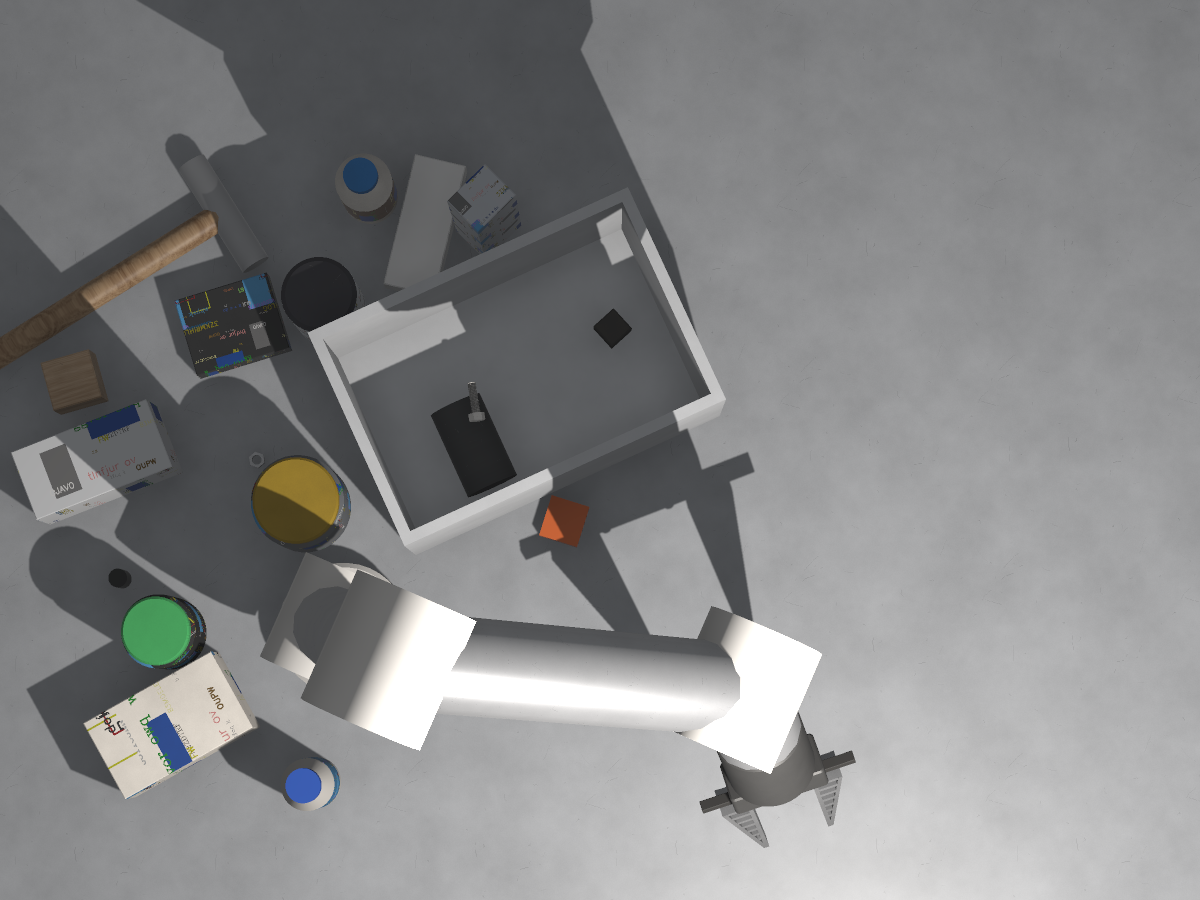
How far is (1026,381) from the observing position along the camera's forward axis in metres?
3.074

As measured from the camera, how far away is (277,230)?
10.126 feet

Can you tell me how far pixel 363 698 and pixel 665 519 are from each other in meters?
0.809

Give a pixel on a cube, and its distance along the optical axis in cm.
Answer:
[612,328], 305.1 cm

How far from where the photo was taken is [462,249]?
121.44 inches

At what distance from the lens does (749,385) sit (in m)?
3.075

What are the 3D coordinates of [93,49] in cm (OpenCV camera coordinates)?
(-46.0, -36.3, 309.9)

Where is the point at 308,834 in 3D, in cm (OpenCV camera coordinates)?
(-26.0, 34.3, 304.6)

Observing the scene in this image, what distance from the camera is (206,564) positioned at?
10.052 feet

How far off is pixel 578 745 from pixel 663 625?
13.1 cm

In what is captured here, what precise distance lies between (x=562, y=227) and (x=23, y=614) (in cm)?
60.8

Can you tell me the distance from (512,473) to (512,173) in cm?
27.7

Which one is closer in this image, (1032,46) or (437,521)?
(437,521)

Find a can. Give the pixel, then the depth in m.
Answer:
(319, 293), 2.959 m

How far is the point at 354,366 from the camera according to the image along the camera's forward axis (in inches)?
121.02

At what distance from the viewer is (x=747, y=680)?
8.138 feet

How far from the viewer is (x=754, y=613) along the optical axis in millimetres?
3059
